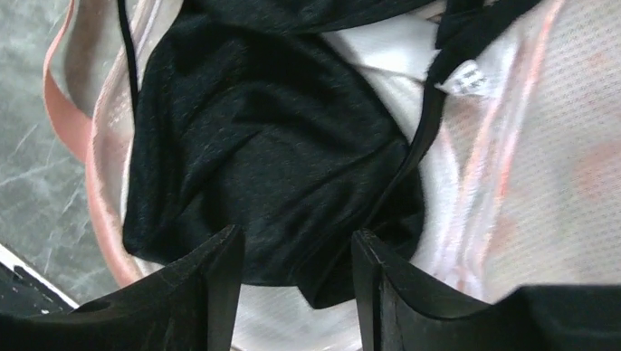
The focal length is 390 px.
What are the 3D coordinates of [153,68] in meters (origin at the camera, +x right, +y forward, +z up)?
(-0.065, 0.164, 0.045)

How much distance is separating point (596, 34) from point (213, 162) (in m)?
0.171

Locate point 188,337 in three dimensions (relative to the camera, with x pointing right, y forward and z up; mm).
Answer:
(-26, 83, -35)

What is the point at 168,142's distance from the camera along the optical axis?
0.565ft

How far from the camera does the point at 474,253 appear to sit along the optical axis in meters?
0.191

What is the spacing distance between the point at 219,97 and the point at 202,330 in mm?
103

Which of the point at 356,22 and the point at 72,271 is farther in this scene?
the point at 72,271

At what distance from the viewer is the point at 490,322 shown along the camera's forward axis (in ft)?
0.131

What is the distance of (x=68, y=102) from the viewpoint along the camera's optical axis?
208mm

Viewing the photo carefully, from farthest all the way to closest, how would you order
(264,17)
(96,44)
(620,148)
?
(96,44), (620,148), (264,17)

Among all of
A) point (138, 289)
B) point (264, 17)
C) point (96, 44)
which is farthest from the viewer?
point (96, 44)

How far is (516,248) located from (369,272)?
0.121 meters

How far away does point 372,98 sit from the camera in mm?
160

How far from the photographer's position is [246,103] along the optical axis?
0.543 ft

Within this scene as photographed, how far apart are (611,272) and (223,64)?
0.663 feet

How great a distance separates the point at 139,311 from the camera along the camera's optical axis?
0.068 metres

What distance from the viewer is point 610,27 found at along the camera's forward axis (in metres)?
0.163

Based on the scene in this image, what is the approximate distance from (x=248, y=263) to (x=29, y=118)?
0.152m

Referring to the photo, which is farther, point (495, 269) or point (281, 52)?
point (495, 269)

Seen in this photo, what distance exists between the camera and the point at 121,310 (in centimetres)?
7.0

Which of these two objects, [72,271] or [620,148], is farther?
[72,271]

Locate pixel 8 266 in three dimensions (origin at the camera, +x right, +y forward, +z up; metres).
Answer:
(-0.187, 0.240, -0.056)

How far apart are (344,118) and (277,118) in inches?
1.10
